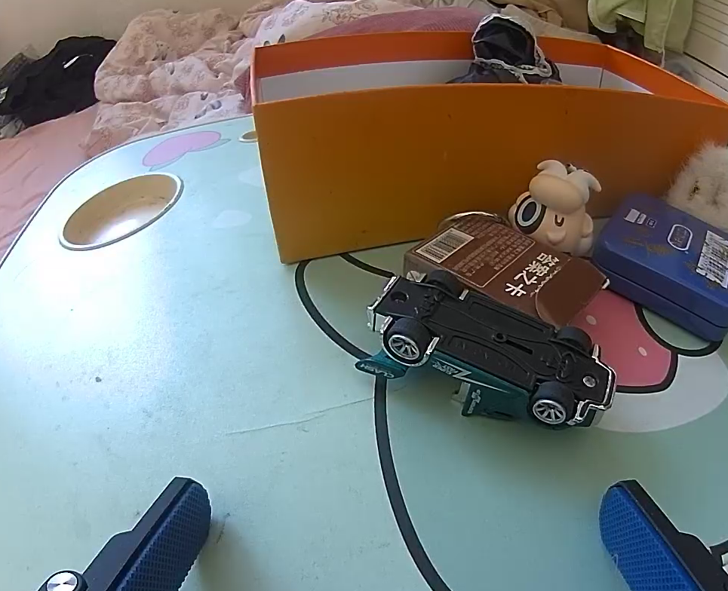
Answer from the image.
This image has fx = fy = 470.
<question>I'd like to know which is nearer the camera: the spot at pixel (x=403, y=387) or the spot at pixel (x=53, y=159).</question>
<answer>the spot at pixel (x=403, y=387)</answer>
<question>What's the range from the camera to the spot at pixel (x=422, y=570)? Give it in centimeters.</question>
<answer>roughly 9.7 cm</answer>
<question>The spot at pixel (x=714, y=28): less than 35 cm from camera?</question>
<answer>no</answer>
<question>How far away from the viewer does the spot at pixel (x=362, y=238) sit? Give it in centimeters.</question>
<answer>roughly 18.5 cm</answer>
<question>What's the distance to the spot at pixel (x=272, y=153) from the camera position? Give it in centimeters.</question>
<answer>roughly 15.3 cm</answer>
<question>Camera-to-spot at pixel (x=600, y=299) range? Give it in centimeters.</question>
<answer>roughly 16.2 cm</answer>
